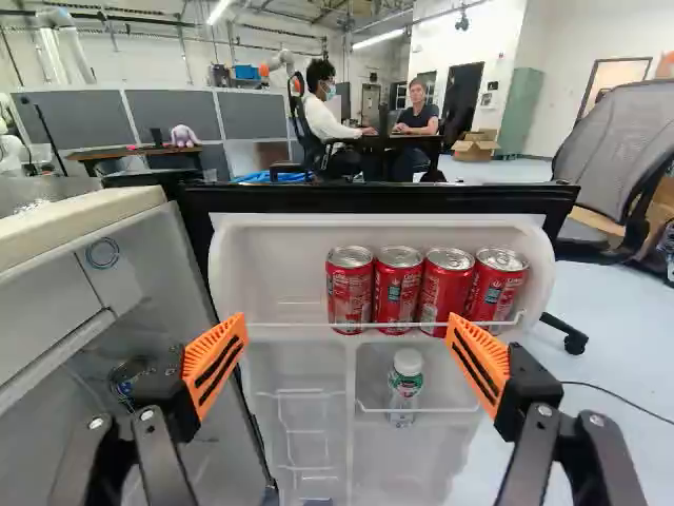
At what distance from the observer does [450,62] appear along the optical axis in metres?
6.144

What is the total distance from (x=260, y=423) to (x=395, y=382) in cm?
22.7

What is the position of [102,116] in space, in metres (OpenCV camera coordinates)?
(-2.333, -1.393, 2.311)

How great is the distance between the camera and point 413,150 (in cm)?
261.5

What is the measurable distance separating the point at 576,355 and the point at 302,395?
1.283 meters

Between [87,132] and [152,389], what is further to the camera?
[87,132]

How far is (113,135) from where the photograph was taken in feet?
7.917

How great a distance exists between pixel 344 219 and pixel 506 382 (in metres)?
0.221

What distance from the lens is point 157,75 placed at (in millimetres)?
5601

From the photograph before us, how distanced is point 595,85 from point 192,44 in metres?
8.927

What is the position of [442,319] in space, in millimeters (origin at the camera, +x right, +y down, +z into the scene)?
(113, 68, 300)

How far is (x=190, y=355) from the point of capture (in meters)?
0.130

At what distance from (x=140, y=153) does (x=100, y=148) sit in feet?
1.840

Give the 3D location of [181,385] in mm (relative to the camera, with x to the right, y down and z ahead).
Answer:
(-75, 55, 112)

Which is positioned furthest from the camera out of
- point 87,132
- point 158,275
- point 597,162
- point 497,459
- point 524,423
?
point 87,132

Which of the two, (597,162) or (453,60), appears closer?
(597,162)

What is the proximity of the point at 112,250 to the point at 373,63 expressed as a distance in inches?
339.47

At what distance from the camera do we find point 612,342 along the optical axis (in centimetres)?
113.8

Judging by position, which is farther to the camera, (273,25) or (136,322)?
(273,25)

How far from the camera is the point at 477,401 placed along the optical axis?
0.400m

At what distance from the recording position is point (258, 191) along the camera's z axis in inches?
11.19

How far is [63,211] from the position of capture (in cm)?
20.0

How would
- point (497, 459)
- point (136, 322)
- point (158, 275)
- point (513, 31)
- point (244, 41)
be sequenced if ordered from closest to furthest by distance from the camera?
1. point (158, 275)
2. point (136, 322)
3. point (497, 459)
4. point (513, 31)
5. point (244, 41)
